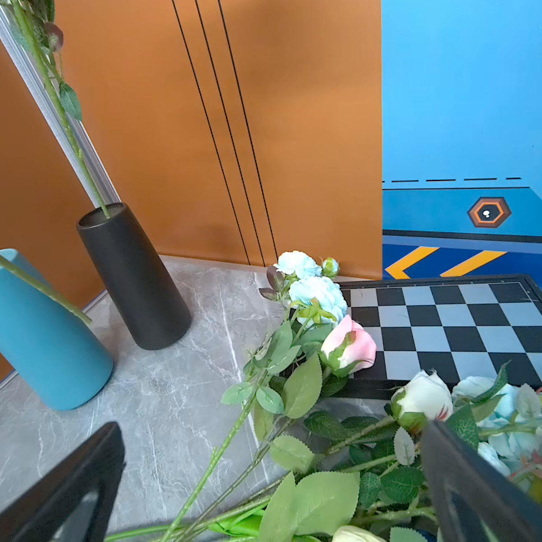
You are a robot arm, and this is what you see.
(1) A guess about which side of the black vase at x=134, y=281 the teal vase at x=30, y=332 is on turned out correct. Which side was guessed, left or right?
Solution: left
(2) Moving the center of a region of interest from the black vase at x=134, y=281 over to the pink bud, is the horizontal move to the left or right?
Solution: right
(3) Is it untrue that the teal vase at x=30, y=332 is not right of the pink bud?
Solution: no
